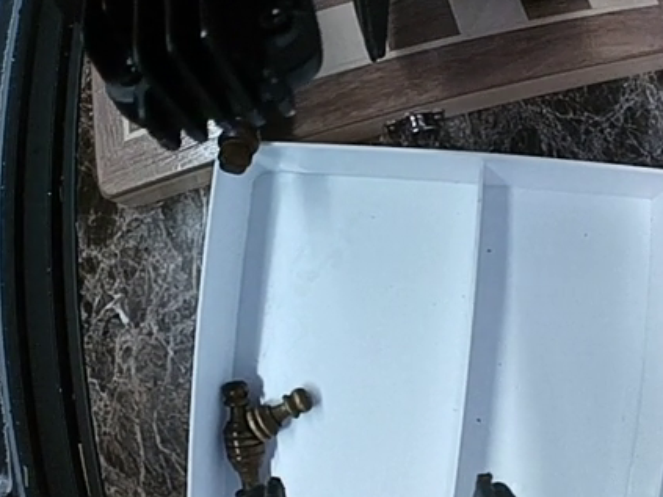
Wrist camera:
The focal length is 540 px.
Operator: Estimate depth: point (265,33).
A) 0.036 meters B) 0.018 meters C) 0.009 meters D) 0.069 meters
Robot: D
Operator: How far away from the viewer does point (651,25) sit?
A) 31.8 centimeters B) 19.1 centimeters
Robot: B
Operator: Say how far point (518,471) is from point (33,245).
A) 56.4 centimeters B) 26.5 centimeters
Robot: B
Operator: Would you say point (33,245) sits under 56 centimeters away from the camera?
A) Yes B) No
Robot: A
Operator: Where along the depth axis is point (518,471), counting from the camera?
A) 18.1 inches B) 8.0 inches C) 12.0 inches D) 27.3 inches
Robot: B
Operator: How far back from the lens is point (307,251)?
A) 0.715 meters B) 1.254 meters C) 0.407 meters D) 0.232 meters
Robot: D
